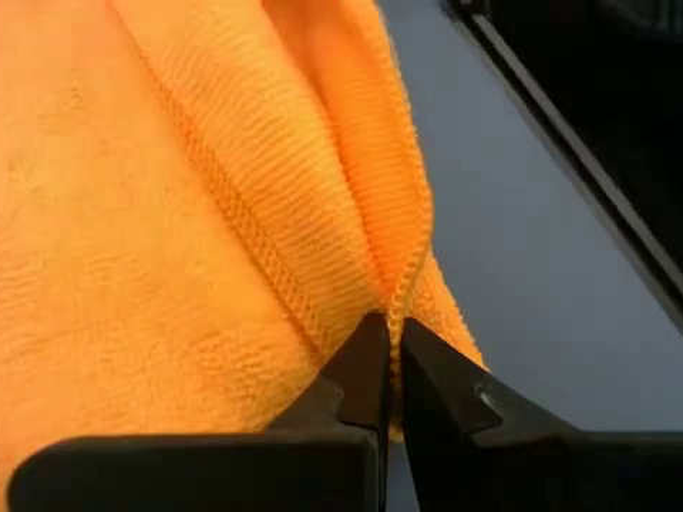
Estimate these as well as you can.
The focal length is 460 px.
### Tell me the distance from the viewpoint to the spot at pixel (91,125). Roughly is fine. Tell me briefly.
13 cm or so.

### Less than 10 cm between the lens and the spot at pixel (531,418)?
yep

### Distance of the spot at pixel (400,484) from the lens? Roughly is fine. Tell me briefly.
Somewhere near 11 cm.

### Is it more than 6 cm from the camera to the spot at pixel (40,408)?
yep

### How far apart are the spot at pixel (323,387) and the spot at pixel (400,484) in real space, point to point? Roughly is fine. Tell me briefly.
I'd say 6 cm.

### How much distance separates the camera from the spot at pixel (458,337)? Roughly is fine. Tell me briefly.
Approximately 11 cm.

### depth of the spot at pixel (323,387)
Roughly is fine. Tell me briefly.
It's 7 cm away.

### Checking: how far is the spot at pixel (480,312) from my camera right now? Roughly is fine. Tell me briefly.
Roughly 14 cm.

